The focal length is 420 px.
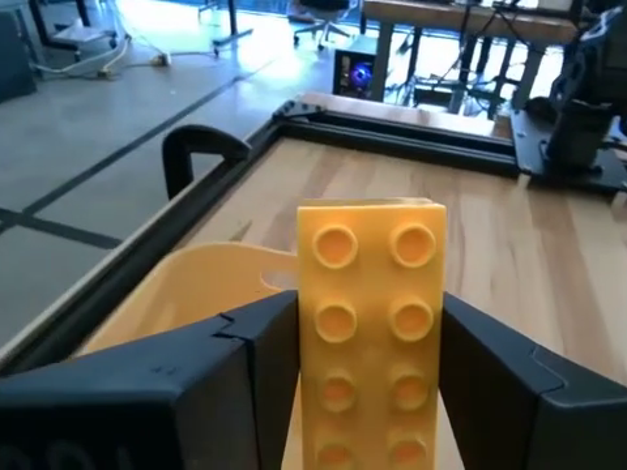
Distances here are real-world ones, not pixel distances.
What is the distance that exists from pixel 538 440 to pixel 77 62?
388.9cm

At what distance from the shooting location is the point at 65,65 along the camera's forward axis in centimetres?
322.7

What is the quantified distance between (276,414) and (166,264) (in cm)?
18.9

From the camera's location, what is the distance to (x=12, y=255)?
62.49 inches

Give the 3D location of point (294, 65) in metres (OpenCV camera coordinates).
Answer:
(-0.153, -1.406, 3.530)

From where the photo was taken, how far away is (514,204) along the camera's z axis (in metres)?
0.46

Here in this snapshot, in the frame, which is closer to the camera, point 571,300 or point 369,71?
point 571,300

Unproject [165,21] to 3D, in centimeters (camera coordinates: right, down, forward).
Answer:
(-144.7, -209.0, 418.0)

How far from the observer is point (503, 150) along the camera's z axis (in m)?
0.53

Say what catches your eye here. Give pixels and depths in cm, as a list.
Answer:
- yellow block (371, 325): 9.2 cm

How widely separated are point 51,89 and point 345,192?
10.571 ft

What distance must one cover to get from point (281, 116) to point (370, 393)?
20.26 inches

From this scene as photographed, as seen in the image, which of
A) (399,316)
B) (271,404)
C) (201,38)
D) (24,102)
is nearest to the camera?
(271,404)

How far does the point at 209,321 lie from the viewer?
76 mm

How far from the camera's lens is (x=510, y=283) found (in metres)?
0.35

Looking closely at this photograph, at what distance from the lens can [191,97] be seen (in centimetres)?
290.4

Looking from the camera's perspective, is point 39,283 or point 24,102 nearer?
point 39,283

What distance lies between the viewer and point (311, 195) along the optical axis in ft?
1.48
